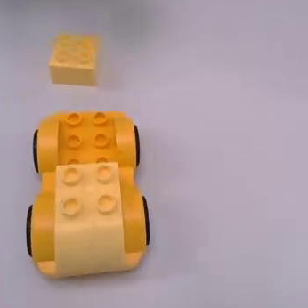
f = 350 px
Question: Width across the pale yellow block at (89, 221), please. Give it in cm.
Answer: 3.1 cm.

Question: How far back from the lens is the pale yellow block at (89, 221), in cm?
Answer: 16.2 cm.

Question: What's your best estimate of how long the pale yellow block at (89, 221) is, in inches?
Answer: 2.1 in.

